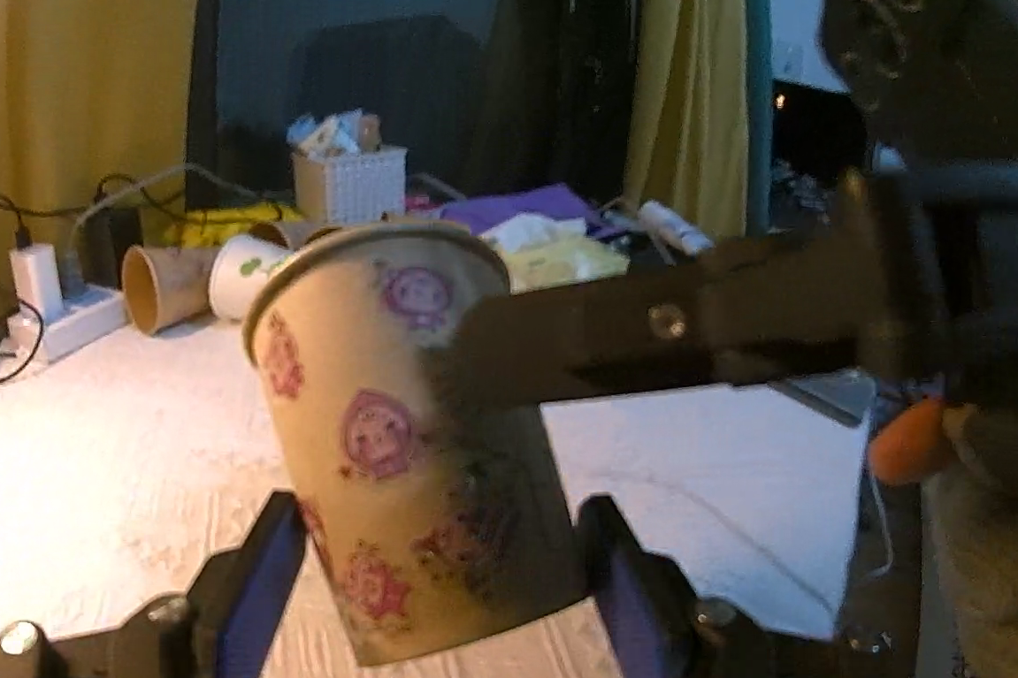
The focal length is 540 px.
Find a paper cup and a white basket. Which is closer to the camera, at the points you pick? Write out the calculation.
Paper cup: pixel (433, 506), depth ≈ 9.0 cm
White basket: pixel (355, 186), depth ≈ 51.3 cm
Compare the depths: 9.0 < 51.3
Closer to the camera: paper cup
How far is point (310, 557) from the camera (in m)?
0.214
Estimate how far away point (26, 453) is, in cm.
24.8
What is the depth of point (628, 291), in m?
0.072
